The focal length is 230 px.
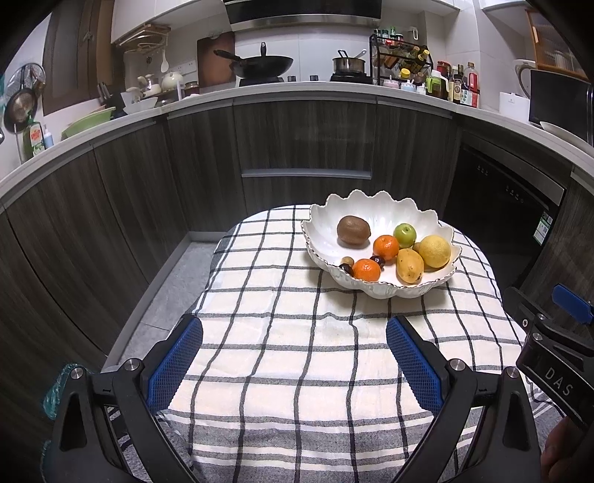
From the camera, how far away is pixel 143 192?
0.82 meters

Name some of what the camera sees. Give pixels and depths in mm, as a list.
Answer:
- checked cloth [282, 357]: 265 mm
- wok [262, 65]: 804 mm
- white scalloped bowl [323, 223]: 439 mm
- lemon [434, 252]: 320 mm
- brown kiwi [353, 230]: 403 mm
- green apple [405, 235]: 387 mm

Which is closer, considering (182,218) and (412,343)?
(412,343)

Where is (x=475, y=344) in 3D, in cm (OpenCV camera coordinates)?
(27.2, 13.8, 24.2)

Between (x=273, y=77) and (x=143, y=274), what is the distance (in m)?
1.13

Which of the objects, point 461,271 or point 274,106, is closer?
point 461,271

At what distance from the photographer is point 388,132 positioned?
79.1 cm

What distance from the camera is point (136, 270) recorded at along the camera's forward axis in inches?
31.89

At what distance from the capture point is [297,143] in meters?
0.88

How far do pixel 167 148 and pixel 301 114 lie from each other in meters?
0.67

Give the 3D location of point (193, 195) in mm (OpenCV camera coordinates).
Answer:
(-525, -295, 1085)

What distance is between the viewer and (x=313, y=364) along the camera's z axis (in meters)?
0.26

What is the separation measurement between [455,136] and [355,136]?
1.549 ft

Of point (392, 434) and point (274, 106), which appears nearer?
point (392, 434)

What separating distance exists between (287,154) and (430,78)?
2.764 ft

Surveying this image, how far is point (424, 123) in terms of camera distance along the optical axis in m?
0.73

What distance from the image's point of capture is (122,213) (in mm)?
702

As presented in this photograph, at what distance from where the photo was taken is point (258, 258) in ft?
1.37
